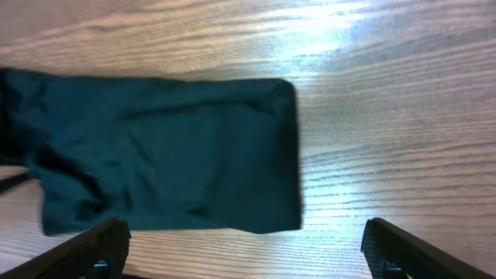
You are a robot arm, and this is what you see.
For alignment with the dark fabric near x=164, y=153, the direction of travel is left.
The forward offset of the dark fabric near x=164, y=153 from the gripper's fingertips along the tool axis is 0.20 m.
